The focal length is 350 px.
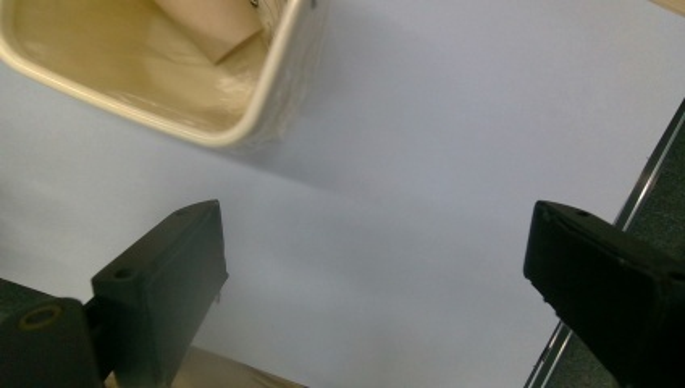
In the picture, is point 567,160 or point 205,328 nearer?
point 567,160

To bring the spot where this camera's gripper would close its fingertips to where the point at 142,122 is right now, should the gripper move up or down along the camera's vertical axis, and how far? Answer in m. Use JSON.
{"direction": "up", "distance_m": 0.048}

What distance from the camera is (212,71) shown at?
0.325 meters

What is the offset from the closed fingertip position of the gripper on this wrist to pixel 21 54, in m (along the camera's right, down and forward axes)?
(-0.187, -0.084, 0.082)

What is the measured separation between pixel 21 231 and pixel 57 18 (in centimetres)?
24.7

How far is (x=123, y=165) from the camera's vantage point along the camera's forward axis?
1.131 ft

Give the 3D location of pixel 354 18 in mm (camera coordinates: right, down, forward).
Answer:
(12, -162, 324)

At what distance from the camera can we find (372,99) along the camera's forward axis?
1.104 feet

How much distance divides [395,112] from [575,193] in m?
0.204

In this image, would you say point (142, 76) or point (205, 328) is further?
point (205, 328)

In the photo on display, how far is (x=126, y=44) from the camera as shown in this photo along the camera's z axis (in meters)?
0.297

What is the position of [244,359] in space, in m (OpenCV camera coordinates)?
(-0.107, 0.184, 0.387)

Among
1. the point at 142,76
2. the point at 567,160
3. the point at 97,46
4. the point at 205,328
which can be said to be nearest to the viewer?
the point at 97,46

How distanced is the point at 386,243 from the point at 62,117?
1.118 feet

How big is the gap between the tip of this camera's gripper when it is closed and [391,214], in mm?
248

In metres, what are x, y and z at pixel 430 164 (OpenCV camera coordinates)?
(0.088, -0.029, 0.348)

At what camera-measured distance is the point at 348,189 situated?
35.2 cm

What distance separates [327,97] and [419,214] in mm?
147

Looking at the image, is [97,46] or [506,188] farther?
[506,188]

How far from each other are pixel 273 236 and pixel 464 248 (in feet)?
0.646

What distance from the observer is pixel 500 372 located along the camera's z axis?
1.282 feet

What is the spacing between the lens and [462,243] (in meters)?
0.363

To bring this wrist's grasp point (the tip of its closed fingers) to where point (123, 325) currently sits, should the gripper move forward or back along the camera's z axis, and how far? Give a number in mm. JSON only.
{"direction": "back", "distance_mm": 51}

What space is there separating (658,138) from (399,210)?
26.6 cm

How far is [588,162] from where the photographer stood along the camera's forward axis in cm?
35.0

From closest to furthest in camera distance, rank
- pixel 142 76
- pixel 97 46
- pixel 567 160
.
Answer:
pixel 97 46
pixel 142 76
pixel 567 160

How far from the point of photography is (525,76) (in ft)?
1.100
